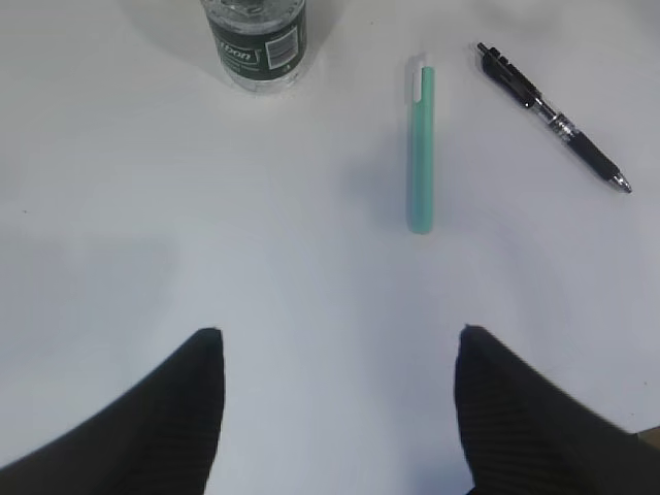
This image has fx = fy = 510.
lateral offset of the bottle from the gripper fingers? It comes to 1.7 inches left.
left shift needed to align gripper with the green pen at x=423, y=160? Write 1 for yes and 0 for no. 0
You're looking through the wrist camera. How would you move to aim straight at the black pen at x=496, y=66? I'd say 4.5 inches right and 2.0 inches up.
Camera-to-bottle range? Its depth is about 11.1 inches.
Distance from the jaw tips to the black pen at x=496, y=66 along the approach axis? It's 11.0 inches.
